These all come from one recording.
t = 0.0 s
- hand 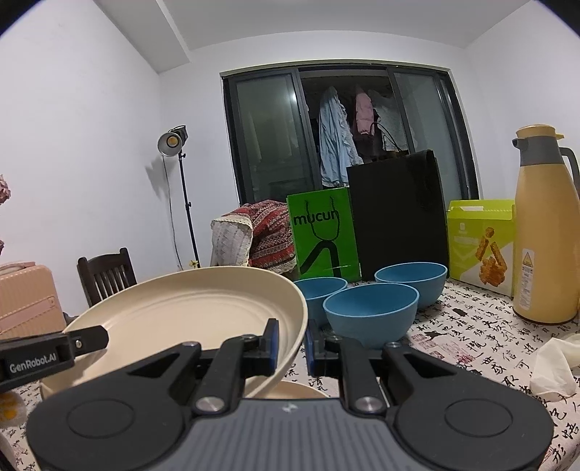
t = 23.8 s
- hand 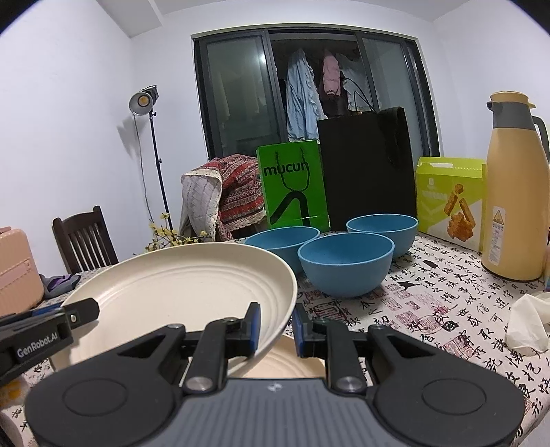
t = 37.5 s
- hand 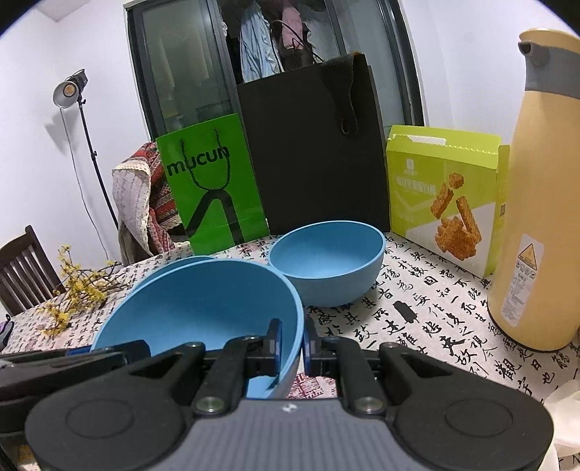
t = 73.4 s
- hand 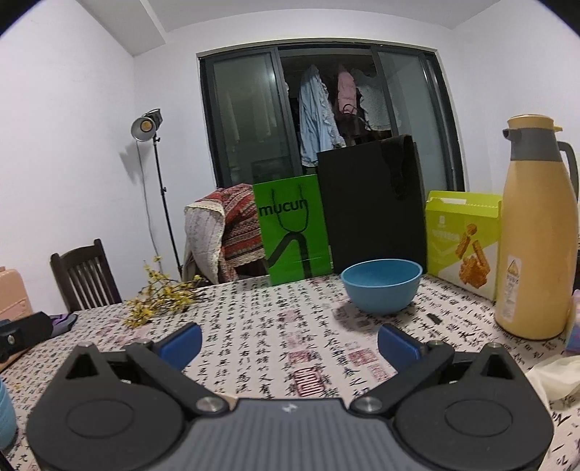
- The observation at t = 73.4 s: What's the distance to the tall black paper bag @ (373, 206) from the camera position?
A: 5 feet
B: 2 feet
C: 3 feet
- B
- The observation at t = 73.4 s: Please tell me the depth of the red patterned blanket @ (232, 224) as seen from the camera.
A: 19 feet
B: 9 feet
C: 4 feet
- C
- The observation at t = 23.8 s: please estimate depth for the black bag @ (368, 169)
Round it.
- 2 feet
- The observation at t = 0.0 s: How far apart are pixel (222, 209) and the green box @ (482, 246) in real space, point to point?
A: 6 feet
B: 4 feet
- A
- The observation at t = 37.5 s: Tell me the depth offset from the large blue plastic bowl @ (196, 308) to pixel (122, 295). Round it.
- 1 foot
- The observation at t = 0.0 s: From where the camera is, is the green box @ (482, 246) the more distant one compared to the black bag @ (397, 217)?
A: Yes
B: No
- B
